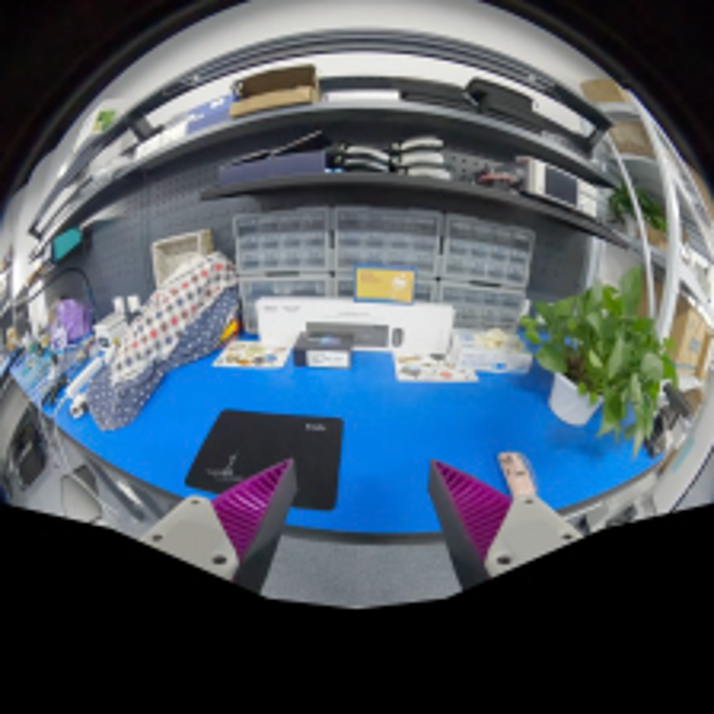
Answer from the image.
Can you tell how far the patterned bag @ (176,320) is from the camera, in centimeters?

65.3 centimeters

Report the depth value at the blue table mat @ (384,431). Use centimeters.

50.9 centimeters

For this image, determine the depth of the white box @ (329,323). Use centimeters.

74.3 centimeters

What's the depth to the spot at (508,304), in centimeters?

74.6 centimeters

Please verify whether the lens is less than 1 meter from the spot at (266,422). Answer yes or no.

yes

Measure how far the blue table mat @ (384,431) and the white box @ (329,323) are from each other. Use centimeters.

35.0 centimeters

